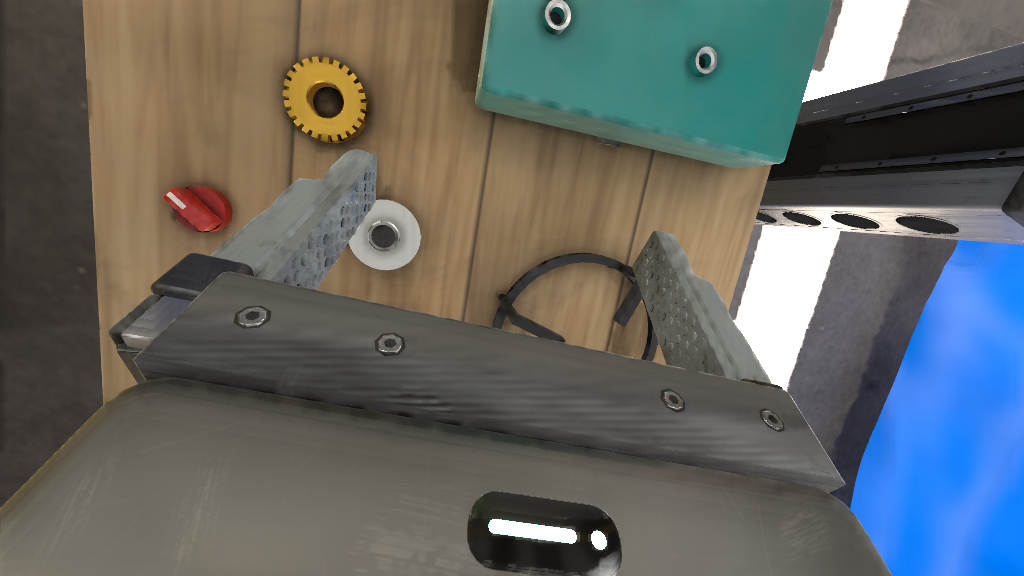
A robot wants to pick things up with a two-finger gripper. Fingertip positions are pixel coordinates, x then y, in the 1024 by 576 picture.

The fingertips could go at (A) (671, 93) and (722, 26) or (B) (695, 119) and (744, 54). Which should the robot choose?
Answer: A

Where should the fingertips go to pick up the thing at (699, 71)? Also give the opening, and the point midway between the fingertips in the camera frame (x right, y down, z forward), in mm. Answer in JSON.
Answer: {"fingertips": [[692, 36], [707, 91]], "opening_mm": 40, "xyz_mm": [143, -170, 280]}

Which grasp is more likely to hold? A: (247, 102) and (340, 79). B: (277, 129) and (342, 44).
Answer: B

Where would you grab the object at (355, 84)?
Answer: [[297, 141], [362, 64]]

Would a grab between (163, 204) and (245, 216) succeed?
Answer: Yes

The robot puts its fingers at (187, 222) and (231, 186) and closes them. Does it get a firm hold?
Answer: Yes

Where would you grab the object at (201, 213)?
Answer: [[179, 171], [238, 237]]

